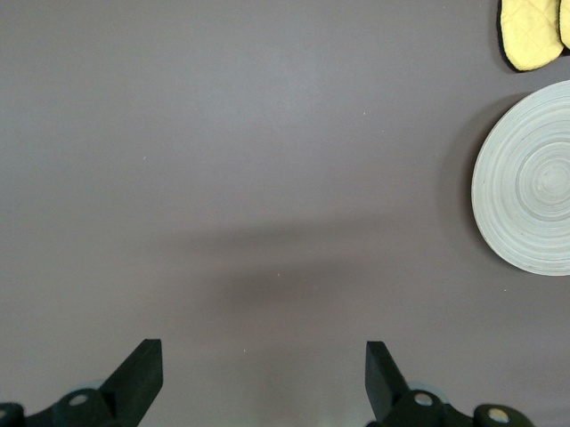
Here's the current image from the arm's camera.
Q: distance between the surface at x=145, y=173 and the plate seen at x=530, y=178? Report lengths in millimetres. Looks like 598 millimetres.
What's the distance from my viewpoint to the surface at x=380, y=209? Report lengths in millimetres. 554 millimetres or so.
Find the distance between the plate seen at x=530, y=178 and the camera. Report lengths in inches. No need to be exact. Maybe 21 inches.
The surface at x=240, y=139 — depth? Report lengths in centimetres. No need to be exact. Approximately 53 centimetres.
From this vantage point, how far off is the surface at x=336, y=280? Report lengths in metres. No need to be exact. I'd say 0.57 metres.
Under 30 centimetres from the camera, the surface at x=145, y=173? No.
